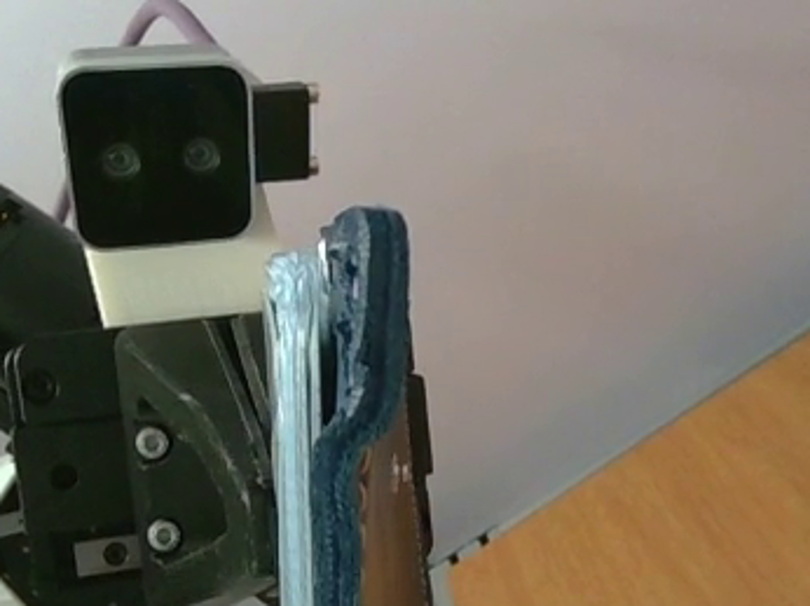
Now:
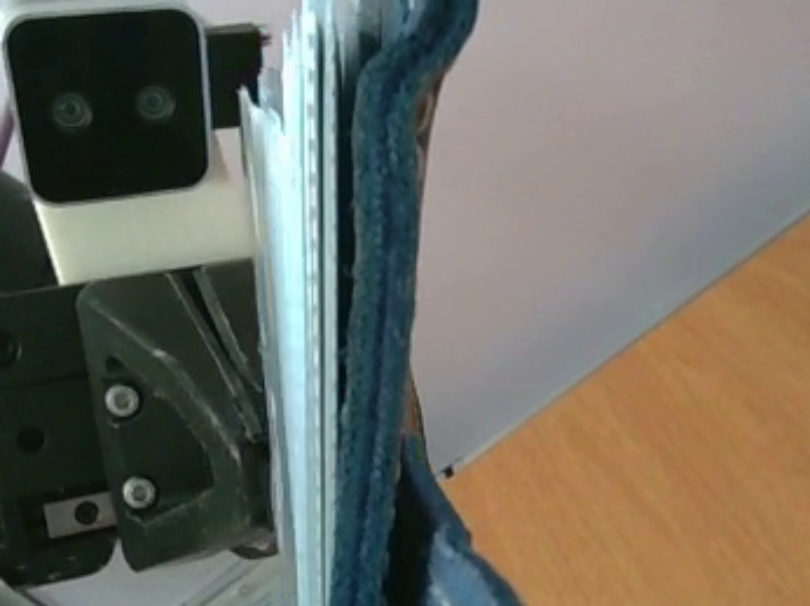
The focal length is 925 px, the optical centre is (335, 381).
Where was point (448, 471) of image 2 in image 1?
[483, 538]
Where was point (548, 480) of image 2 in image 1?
[588, 553]
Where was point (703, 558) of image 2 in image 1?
out of view
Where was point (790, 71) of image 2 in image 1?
out of view
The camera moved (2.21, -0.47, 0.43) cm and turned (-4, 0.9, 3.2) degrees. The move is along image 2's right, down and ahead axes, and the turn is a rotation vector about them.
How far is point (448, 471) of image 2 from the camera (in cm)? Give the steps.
In image 1: (483, 538)
Lens distortion: small
With the camera's turn undone = (483, 538) rotated by (4, -0.9, -3.2) degrees = (474, 464)
Shift in x = 474 - 448 = 26 px
Pixels from centre = 474 - 335 = 139 px
Depth = (focal length · move right - pixels from centre · move ahead) / shift = (925 · 2.21 - 139 · 0.43) / 26 = (2044.25 - 59.77) / 26 = 1984.48 / 26 = 76.3 cm
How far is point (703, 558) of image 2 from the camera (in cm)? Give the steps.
In image 1: out of view, so can't triangulate
Depth ≈ 51.6 cm
